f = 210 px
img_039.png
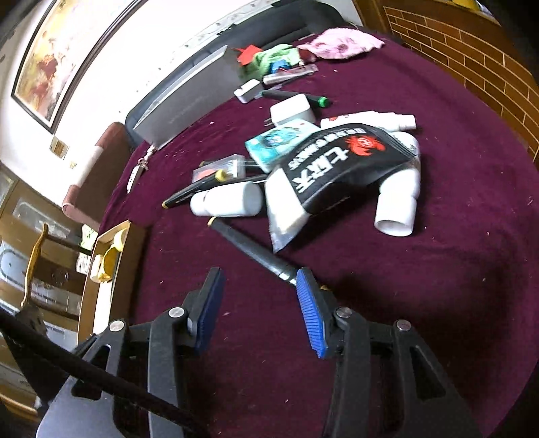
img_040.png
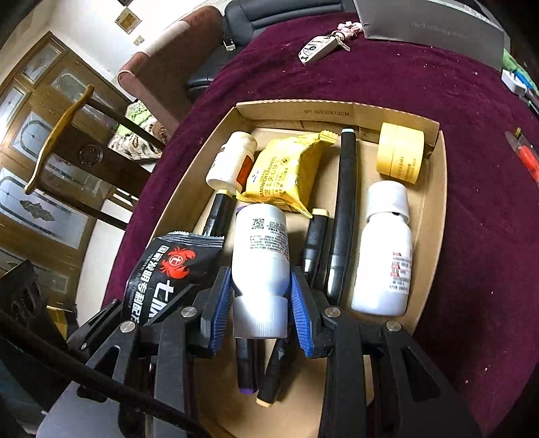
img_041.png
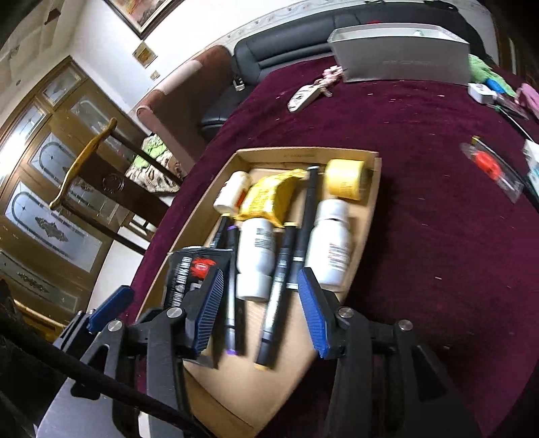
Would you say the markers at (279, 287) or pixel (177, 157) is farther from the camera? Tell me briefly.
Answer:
Pixel (177, 157), I'd say.
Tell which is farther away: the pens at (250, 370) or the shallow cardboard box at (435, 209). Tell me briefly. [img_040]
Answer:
The pens is the farther one.
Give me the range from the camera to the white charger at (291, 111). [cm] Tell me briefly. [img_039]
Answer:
The depth is 22.4 cm.
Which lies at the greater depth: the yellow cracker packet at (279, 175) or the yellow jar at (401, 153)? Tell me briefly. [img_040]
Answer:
It would be the yellow cracker packet.
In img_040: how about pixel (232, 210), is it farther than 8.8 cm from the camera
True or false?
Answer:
true
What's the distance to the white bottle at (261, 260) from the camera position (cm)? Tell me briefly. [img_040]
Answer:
Approximately 10.8 cm.
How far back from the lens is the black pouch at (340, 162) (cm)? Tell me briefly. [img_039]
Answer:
Estimated at 12.6 cm.
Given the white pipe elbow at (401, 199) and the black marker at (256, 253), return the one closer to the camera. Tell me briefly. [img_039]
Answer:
Closer: the white pipe elbow
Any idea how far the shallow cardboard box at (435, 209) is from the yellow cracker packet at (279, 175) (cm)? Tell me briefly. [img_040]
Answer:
About 10.9 cm apart.
